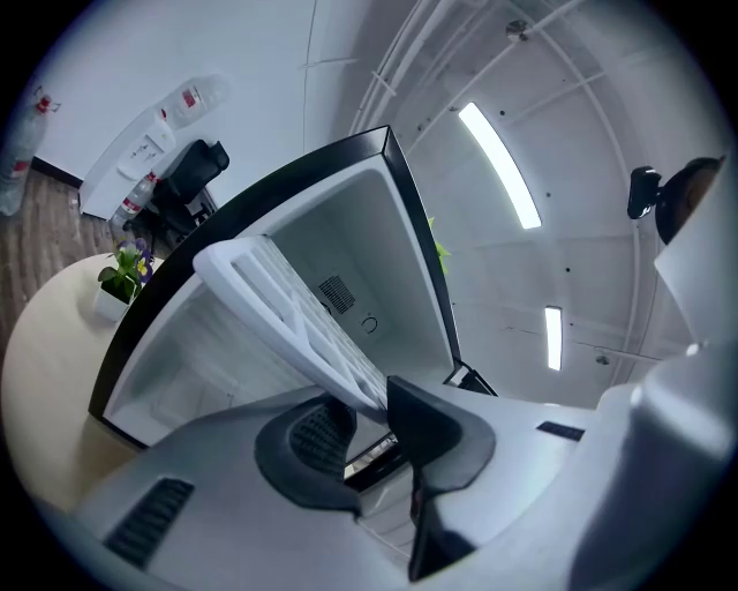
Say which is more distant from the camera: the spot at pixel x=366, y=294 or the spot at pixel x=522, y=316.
the spot at pixel x=522, y=316
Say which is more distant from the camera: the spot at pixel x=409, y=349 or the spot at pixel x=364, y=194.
the spot at pixel x=409, y=349
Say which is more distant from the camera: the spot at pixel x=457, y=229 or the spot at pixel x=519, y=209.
the spot at pixel x=457, y=229
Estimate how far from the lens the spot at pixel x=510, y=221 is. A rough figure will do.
207 cm
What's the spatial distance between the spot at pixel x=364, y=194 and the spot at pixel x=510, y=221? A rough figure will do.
300 cm
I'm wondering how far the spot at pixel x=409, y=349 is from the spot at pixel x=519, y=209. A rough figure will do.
172 cm
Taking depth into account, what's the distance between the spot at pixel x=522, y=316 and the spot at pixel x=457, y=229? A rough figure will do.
225 cm
